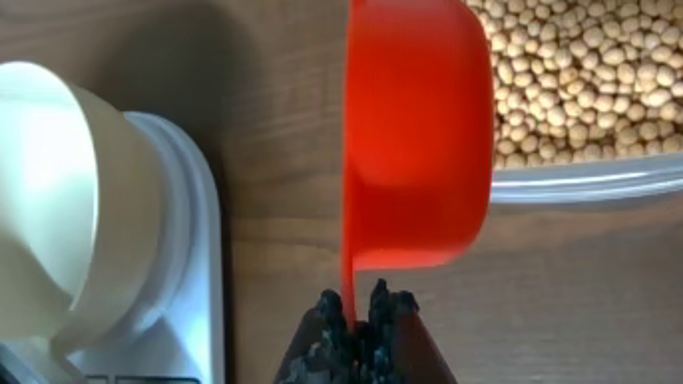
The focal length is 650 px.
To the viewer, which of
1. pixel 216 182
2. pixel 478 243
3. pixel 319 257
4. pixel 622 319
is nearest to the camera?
pixel 622 319

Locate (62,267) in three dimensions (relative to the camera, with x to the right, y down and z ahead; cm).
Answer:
(-17.3, 4.6, 40.8)

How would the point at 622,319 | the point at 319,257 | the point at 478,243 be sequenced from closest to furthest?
the point at 622,319 → the point at 478,243 → the point at 319,257

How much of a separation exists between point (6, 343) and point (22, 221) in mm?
153

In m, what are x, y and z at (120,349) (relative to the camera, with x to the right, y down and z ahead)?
(-0.130, 0.092, 0.392)

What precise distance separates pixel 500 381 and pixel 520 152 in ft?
0.372

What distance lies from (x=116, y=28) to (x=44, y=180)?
12.2cm

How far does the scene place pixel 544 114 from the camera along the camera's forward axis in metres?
0.251

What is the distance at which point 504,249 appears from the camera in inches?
12.12

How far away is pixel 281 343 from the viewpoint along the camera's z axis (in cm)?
36.5

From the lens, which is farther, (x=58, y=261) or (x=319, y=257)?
(x=58, y=261)

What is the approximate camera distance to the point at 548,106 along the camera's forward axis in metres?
0.249

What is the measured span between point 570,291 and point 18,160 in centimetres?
33.1

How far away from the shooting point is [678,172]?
0.213 metres

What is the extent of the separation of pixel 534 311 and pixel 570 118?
97 mm

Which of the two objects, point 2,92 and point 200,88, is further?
point 200,88

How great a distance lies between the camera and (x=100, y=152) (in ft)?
1.010

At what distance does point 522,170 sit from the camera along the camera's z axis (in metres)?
0.240

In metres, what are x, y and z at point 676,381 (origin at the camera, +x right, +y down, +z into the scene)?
(0.136, 0.076, 0.269)

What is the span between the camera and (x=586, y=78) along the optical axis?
24.5 cm

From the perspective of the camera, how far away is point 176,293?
0.373 metres

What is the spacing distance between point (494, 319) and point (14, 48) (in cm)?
43.7

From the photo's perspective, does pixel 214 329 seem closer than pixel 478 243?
No
